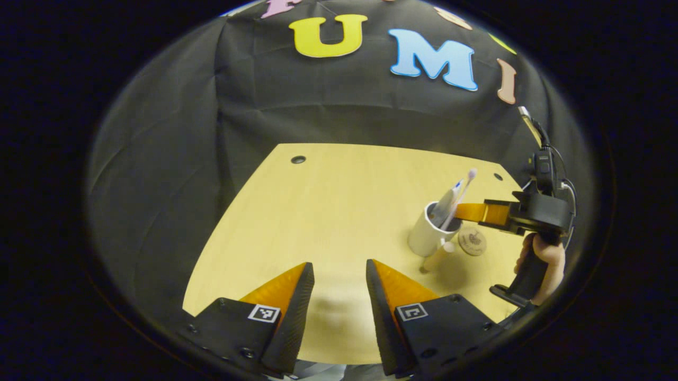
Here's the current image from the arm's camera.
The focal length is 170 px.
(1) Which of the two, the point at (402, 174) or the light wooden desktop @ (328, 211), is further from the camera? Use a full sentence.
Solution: As for the point at (402, 174) and the light wooden desktop @ (328, 211), the farther away is the point at (402, 174).
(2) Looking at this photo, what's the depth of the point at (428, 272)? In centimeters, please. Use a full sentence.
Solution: By my estimate, the point at (428, 272) is 26.9 centimeters from the camera.
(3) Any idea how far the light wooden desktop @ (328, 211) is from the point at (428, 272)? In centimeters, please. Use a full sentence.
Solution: The direct distance between the light wooden desktop @ (328, 211) and the point at (428, 272) works out to 28.2 centimeters.
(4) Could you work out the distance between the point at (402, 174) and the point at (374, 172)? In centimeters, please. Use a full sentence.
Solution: Taking depth into account, the point at (402, 174) and the point at (374, 172) are 9.7 centimeters apart.
